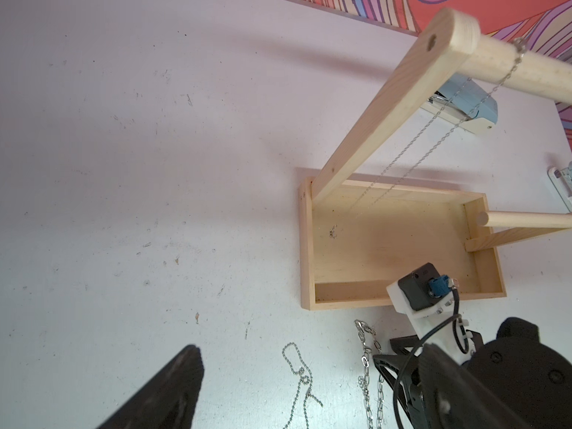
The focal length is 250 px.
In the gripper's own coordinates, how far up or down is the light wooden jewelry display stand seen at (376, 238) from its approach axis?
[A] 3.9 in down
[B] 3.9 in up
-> A
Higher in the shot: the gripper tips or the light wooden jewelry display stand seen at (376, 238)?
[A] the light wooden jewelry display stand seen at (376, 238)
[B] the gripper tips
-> A
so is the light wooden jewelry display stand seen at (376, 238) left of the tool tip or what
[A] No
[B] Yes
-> A
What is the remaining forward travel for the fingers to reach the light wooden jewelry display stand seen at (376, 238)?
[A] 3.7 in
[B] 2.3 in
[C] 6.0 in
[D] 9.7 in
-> D
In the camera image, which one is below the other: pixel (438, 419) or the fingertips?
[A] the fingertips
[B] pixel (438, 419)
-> B
